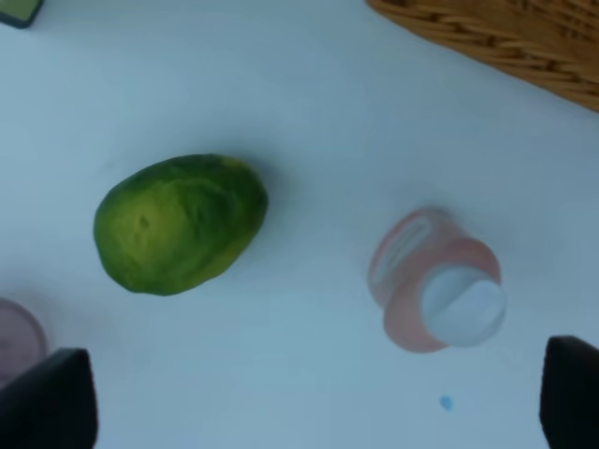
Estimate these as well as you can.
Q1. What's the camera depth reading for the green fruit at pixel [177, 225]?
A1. 247 mm.

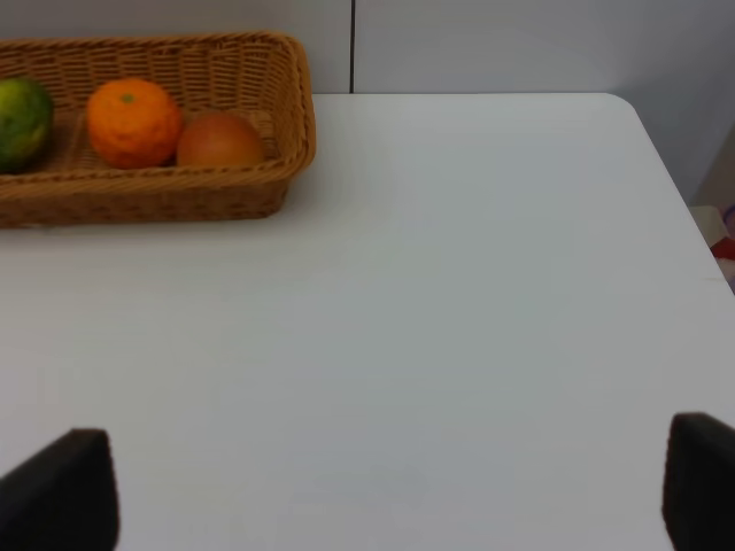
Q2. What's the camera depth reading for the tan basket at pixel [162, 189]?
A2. 472 mm.

